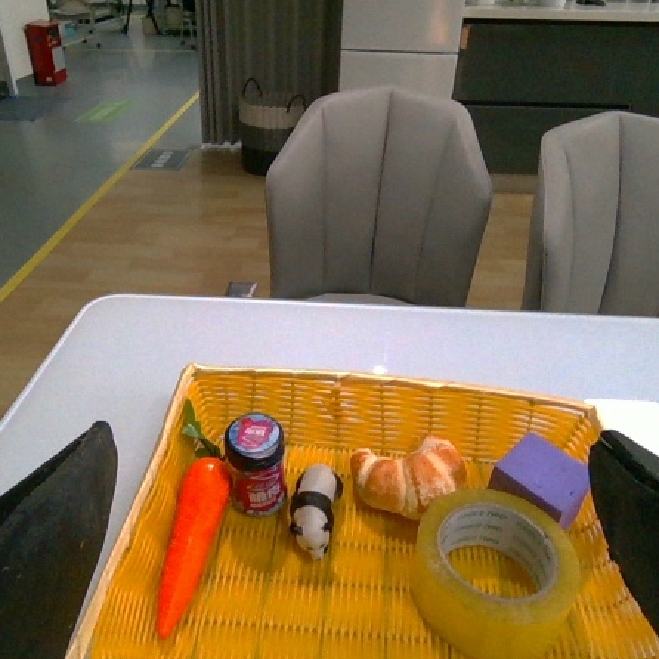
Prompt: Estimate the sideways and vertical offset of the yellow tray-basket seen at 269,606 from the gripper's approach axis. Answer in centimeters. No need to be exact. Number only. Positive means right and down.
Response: [-3, 32]

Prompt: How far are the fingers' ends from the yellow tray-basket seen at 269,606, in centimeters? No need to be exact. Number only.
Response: 37

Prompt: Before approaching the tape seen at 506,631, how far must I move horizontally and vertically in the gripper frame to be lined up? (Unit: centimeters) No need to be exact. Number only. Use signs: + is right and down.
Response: [13, 29]

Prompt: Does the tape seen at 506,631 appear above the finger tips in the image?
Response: no

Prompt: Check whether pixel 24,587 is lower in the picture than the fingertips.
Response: yes

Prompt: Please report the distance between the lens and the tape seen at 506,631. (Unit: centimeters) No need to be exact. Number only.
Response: 37

